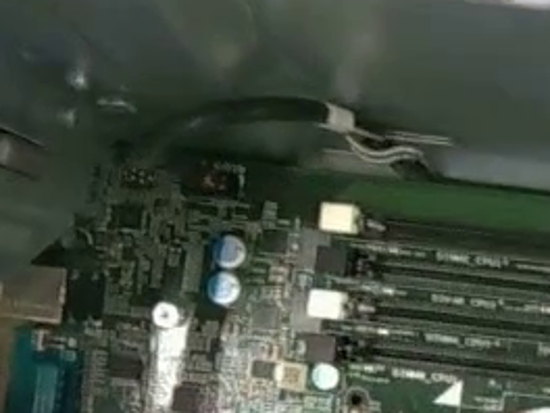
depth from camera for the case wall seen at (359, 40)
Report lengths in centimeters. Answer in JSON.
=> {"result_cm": 12.6}
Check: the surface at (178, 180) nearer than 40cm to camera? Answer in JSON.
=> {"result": true}
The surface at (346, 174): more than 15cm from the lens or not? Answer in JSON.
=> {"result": true}
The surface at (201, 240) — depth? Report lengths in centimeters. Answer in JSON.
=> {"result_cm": 21.7}
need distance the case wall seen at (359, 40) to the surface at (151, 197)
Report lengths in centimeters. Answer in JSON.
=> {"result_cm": 10.6}
